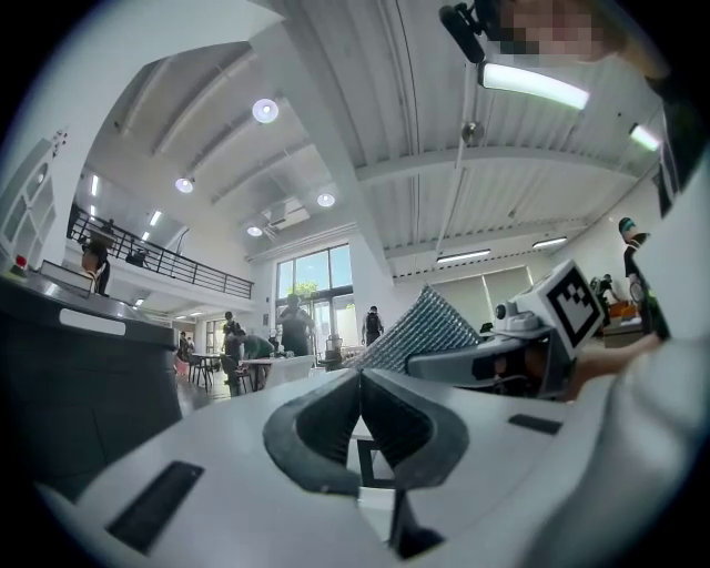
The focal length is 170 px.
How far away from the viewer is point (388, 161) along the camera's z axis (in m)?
1.496

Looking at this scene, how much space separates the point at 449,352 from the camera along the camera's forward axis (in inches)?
4.85

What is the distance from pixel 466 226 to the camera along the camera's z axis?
9.353 ft

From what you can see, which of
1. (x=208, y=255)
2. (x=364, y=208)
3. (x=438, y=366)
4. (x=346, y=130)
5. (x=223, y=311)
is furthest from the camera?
(x=223, y=311)

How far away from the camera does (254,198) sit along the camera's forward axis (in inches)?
193.21

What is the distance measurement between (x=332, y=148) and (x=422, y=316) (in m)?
1.507

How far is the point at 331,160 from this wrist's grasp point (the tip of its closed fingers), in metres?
1.592

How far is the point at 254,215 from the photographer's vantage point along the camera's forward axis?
5.562 m

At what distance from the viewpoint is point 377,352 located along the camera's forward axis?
6.21 inches

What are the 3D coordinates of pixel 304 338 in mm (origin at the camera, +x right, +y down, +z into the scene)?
(-898, 980, 2730)

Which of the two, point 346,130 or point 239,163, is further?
point 239,163

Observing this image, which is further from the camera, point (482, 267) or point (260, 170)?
point (482, 267)

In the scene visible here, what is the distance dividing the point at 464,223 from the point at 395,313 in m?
3.130

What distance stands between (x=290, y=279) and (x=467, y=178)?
633.4 cm

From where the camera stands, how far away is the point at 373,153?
4.680 feet

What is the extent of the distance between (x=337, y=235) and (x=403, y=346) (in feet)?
19.414

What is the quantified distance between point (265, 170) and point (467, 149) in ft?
16.494

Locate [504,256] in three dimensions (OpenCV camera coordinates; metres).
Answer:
(4.890, -0.859, 4.373)

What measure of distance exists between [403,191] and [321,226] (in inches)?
159.02

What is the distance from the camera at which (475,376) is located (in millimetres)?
102

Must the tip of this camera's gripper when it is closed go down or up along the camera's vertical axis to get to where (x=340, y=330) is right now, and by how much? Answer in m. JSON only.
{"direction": "down", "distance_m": 1.498}

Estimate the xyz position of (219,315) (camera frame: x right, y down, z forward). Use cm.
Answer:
(-542.4, 130.5, 540.4)

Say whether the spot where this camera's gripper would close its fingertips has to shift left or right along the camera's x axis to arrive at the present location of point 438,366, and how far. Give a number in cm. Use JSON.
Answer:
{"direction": "right", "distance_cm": 5.9}

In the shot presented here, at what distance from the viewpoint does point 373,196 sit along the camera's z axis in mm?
2073

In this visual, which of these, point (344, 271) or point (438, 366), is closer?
point (438, 366)

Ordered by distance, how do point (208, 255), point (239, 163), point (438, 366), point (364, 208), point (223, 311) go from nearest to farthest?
point (438, 366)
point (364, 208)
point (239, 163)
point (208, 255)
point (223, 311)

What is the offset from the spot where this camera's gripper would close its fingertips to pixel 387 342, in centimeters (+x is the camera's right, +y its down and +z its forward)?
(2.4, 0.7, 4.9)
